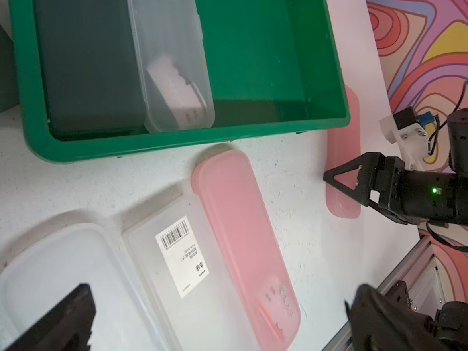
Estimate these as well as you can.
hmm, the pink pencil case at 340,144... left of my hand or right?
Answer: right
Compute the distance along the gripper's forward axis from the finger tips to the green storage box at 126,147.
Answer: 9.7 centimeters
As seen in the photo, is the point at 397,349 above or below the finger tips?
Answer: below
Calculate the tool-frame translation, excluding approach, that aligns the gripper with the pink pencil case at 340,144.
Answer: right by 20.6 centimeters, down by 11.6 centimeters
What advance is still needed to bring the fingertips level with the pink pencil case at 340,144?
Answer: 35.3 centimeters
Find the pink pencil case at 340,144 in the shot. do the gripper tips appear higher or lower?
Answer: lower
